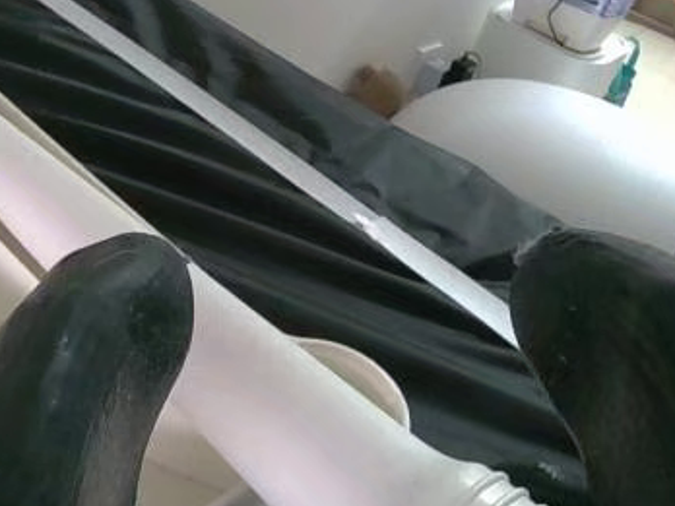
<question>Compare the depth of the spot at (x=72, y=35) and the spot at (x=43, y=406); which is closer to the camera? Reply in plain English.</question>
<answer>Of the spot at (x=43, y=406) and the spot at (x=72, y=35), the one nearer the lens is the spot at (x=43, y=406).</answer>
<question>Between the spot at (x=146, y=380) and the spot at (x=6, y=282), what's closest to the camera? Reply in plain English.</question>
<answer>Between the spot at (x=146, y=380) and the spot at (x=6, y=282), the one closer to the camera is the spot at (x=146, y=380).</answer>
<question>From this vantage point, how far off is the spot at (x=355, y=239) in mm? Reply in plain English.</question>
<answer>The depth at the spot at (x=355, y=239) is 355 mm.</answer>
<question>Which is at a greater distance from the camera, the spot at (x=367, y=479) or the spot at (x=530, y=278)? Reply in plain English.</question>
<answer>Of the spot at (x=367, y=479) and the spot at (x=530, y=278), the camera is farther from the spot at (x=367, y=479).</answer>
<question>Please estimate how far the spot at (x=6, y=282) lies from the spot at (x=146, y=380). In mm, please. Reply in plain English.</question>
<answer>The distance of the spot at (x=6, y=282) from the spot at (x=146, y=380) is about 167 mm.</answer>
